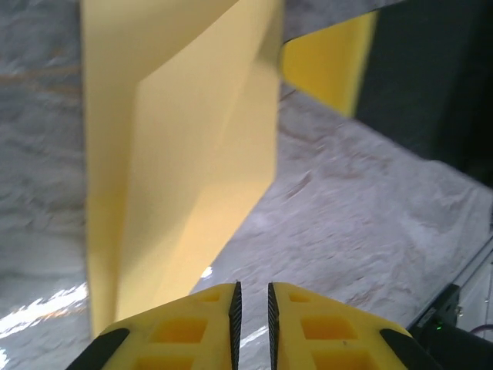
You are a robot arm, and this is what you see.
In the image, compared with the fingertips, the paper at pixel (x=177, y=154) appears higher.
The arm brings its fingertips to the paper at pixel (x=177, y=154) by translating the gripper 1 in left, 1 in up and 2 in forward.
